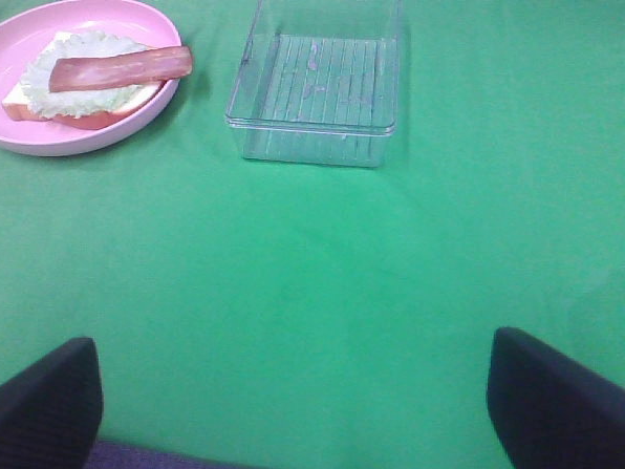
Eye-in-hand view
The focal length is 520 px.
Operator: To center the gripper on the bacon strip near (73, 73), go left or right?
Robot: Left
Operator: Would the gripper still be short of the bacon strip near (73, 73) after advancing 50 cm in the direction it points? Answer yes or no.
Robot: No
